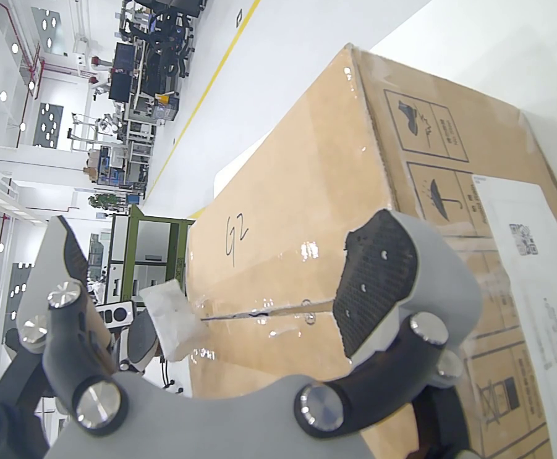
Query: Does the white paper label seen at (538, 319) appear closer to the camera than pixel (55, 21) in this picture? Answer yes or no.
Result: yes
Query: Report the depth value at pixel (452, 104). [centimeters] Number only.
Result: 16.7
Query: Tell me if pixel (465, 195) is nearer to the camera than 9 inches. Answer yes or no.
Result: yes
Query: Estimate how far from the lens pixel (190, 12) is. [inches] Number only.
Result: 116.5
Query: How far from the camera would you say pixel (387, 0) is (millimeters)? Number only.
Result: 1069
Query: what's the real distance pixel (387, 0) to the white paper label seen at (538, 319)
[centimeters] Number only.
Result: 131.9
